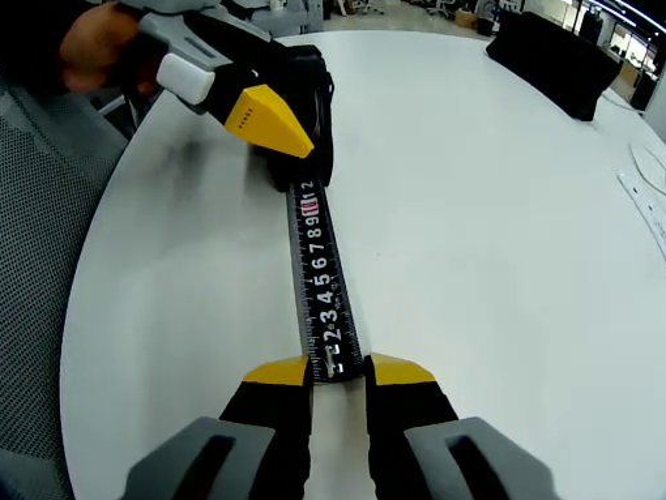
**Question:** Planning a pinch grasp: is the tape measure at [329, 336] narrower than the 1 centimeter finger gap? True or false?
**Answer:** false

